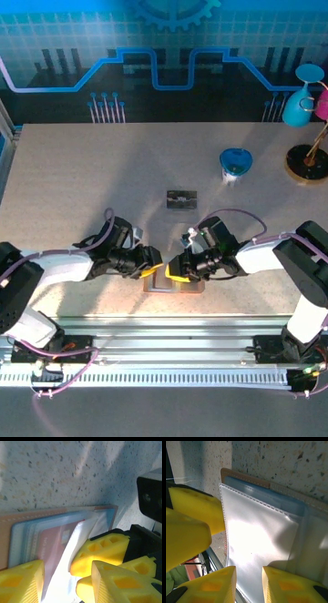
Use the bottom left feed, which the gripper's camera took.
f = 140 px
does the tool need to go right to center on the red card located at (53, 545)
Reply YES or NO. NO.
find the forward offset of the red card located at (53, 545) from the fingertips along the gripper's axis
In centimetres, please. Around 1.8 cm.
